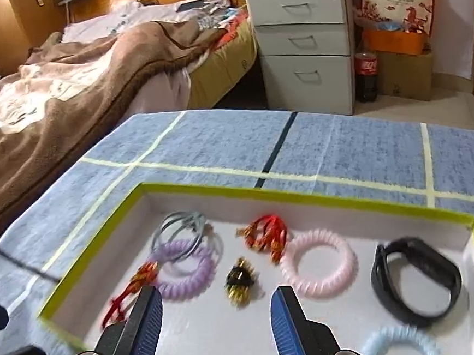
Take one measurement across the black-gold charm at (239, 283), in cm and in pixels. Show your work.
Physical span ≈ 2.9 cm
Edge pixels: (232, 303), (247, 261)
Apparent span = √((247 − 232)² + (303 − 261)²) = 45 px
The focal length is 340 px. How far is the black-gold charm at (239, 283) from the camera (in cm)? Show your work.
Distance from the camera = focal length × physical span / apparent span = 340 × 2.9 / 45 = 21.9 cm
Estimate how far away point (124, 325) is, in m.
0.094
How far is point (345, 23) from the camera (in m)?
1.037
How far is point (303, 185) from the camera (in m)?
0.288
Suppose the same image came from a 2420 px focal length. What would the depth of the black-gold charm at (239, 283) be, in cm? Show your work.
Distance from the camera = focal length × physical span / apparent span = 2420 × 2.9 / 45 = 156.0 cm
